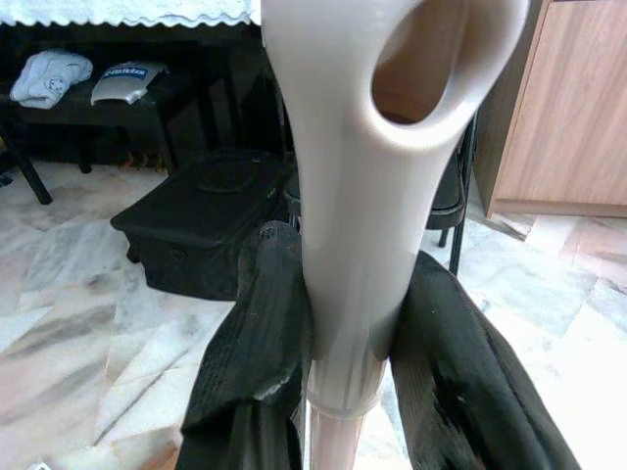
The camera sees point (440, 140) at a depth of 0.062 m.
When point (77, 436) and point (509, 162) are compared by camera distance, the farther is point (509, 162).
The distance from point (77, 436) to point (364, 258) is 1.016 m.
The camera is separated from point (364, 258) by 0.066 m.
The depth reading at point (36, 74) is 1.180 m.
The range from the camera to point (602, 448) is 0.771 m.
